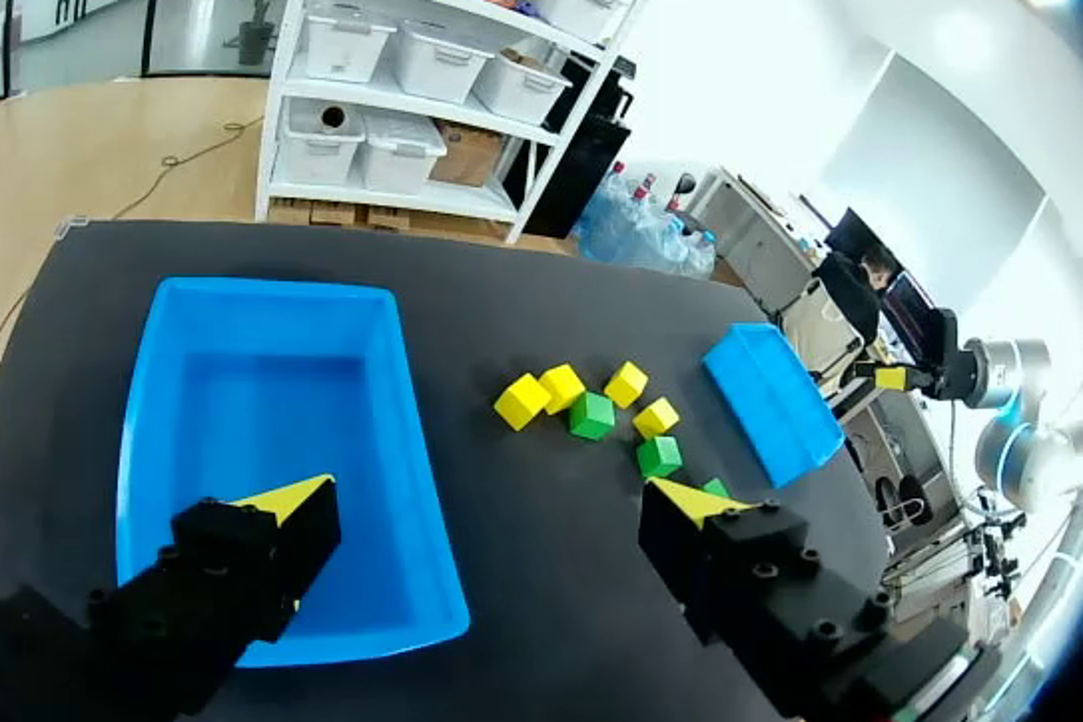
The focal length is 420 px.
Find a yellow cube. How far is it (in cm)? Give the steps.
Position in the image: (523, 399)
Opposite edges: (504, 418), (539, 383)
Size in pixels = √((539 − 504)² + (418 − 383)²) = 49 px
True size ≈ 4.1 cm
Depth = focal length × true size / size in pixels = 420 × 4.1 / 49 = 35.1 cm
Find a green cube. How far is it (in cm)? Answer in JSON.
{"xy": [591, 411], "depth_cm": 35.5}
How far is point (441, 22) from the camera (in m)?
1.388
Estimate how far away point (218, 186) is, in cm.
136.6
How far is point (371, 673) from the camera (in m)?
0.178
